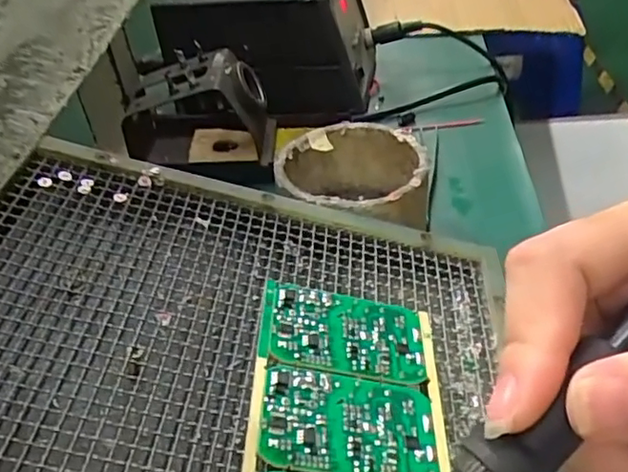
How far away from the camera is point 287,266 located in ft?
0.943

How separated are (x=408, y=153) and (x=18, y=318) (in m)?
0.236

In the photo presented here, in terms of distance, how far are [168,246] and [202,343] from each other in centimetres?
5.4

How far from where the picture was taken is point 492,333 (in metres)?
0.283

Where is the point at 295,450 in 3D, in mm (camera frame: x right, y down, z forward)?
(-6, 68, 194)

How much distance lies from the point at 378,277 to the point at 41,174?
0.547ft

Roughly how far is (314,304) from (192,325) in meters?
0.050

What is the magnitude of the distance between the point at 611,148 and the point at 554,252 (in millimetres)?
953

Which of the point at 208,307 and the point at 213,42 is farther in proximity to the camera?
the point at 213,42

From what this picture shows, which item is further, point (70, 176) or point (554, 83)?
point (554, 83)

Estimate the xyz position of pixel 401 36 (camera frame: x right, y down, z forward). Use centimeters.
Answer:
(8.0, -18.3, 56.0)

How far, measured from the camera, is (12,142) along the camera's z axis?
0.549 feet

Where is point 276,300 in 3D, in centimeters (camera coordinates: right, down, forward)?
(-1.5, 2.5, 24.0)

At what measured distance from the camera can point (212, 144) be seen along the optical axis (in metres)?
0.460

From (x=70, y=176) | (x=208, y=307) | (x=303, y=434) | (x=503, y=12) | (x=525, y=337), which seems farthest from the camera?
(x=503, y=12)

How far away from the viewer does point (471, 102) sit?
514 millimetres

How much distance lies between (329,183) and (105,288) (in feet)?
0.625

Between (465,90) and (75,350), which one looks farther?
(465,90)

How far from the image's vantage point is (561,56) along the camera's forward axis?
121.7 centimetres

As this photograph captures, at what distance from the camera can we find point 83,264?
25.6 centimetres

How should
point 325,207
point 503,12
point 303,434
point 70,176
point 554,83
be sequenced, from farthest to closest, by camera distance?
point 554,83 → point 503,12 → point 325,207 → point 70,176 → point 303,434

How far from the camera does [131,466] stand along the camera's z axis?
0.200 metres

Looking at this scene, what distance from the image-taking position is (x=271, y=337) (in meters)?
0.225
